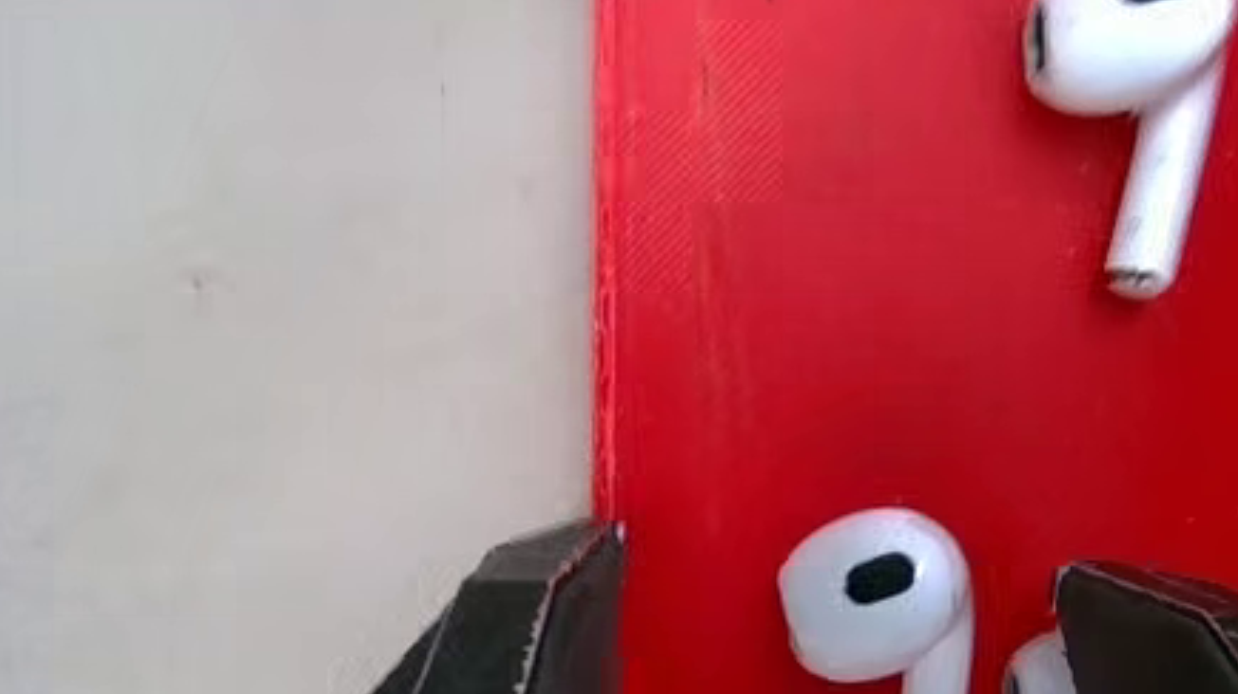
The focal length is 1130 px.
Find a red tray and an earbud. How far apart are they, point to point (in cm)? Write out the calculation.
Red tray: at (860, 314), depth ≈ 11.2 cm
Earbud: at (1128, 29), depth ≈ 10.0 cm
Offset in the image plane ≈ 3.3 cm
Depth offset = 11.2 - 10.0 = 1.2 cm
Total distance = √(offset in the image plane² + depth offset²) = √(3.3² + 1.2²) = 3.5 cm
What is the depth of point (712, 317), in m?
0.111
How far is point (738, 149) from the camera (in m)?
0.110
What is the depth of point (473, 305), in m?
0.107
